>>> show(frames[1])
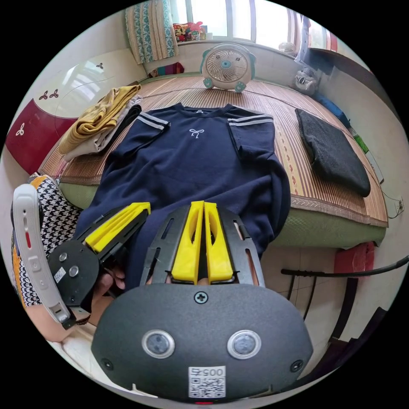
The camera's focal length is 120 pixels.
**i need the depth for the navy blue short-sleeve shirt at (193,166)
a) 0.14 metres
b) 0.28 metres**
b)

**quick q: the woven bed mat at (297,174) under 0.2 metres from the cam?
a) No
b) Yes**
a)

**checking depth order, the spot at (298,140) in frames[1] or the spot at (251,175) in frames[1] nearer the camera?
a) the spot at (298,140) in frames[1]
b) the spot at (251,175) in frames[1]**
b)

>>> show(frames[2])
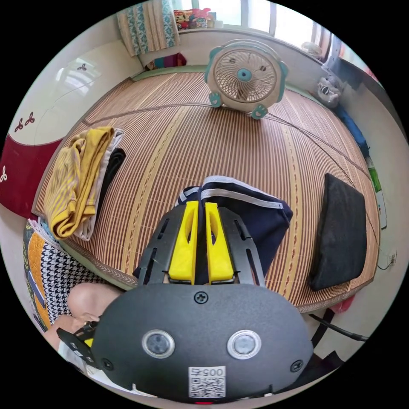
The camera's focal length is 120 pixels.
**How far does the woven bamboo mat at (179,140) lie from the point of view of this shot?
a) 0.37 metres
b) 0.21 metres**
a)

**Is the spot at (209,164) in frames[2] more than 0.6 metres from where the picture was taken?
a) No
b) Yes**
a)

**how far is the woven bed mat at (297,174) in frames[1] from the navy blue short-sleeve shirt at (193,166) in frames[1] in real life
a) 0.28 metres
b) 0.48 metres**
a)

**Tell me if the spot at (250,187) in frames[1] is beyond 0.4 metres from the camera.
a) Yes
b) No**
b)

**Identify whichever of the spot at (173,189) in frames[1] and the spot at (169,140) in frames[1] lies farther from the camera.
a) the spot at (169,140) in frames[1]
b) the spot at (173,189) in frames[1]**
a)

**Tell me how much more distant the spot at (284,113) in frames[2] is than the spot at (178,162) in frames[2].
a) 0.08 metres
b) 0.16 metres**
a)

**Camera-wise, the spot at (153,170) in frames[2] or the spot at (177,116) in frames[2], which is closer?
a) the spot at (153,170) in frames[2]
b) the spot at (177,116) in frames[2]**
a)

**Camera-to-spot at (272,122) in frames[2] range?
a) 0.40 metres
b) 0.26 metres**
a)

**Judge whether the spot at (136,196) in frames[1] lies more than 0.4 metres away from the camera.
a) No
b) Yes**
a)

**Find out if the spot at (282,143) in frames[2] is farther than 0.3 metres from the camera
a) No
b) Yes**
b)

